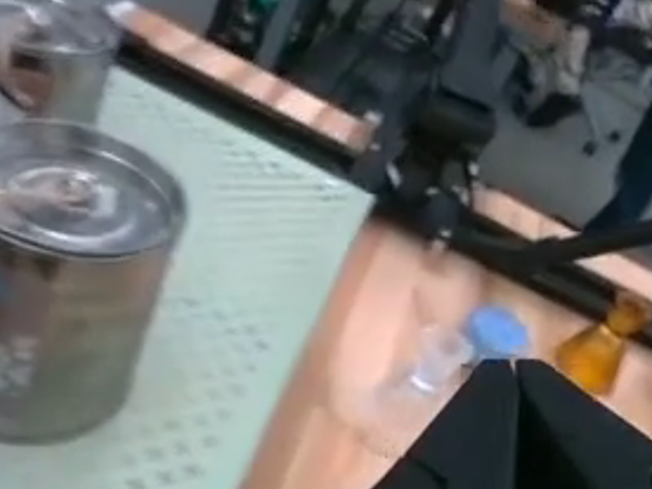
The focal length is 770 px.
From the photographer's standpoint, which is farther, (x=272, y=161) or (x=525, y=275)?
(x=525, y=275)

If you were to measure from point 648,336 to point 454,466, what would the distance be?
762 millimetres

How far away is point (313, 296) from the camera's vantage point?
0.377 m

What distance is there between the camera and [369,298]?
0.640m

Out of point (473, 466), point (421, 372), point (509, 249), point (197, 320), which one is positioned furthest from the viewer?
point (509, 249)

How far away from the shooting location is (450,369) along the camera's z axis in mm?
607

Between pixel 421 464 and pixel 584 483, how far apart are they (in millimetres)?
15

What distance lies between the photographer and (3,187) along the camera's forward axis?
0.235 metres

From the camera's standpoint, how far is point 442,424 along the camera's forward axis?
8.2cm

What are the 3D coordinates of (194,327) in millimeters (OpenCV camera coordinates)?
(-54, 35, 337)

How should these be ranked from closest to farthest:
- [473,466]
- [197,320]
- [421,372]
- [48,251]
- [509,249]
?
1. [473,466]
2. [48,251]
3. [197,320]
4. [421,372]
5. [509,249]

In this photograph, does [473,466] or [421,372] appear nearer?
[473,466]

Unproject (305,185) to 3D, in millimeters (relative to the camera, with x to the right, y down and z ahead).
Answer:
(-10, -34, 451)

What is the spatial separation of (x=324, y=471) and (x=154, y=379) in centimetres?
21.8

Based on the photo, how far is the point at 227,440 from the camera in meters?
0.295

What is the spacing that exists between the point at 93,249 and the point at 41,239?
0.046ft

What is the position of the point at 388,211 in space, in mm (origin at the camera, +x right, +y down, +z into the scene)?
(62, -31, 737)

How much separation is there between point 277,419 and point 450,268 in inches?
10.50

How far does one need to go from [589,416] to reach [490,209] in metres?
0.722

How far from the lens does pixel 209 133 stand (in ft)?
1.496

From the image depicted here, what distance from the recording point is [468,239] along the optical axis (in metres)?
0.738

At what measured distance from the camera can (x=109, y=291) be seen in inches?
9.83

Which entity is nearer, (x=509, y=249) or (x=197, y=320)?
(x=197, y=320)
